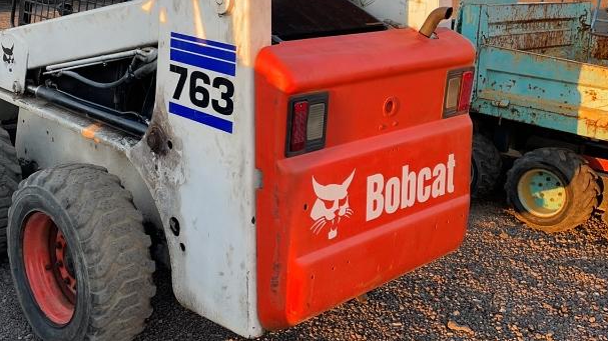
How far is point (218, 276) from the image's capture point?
2.79m

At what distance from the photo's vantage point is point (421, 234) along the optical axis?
3.27 meters

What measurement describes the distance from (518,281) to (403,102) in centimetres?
179

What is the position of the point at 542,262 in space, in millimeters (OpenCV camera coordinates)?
(1414, 546, 4708)

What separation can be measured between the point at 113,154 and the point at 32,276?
2.20 ft

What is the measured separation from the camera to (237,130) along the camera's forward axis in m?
2.57

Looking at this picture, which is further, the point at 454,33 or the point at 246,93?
the point at 454,33

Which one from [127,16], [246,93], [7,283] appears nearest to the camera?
[246,93]

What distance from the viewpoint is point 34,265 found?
337 cm

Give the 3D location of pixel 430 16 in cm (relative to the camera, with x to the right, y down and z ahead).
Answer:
(53, -65, 320)

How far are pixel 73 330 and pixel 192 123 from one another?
1049 mm

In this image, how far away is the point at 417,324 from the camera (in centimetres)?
381

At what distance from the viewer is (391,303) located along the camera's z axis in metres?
3.98

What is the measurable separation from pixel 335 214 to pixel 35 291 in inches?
58.2

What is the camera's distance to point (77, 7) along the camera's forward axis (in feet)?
11.8

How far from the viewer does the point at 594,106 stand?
4915 mm

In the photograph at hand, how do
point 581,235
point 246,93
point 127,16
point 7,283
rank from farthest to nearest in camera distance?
point 581,235
point 7,283
point 127,16
point 246,93

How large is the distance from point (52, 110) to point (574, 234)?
3.48 meters

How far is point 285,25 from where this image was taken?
10.0ft

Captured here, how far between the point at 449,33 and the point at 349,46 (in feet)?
2.40

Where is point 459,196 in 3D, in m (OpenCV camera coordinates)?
(0.69, 0.11, 3.45)

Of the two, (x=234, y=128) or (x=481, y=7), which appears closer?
(x=234, y=128)

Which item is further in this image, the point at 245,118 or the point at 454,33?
the point at 454,33
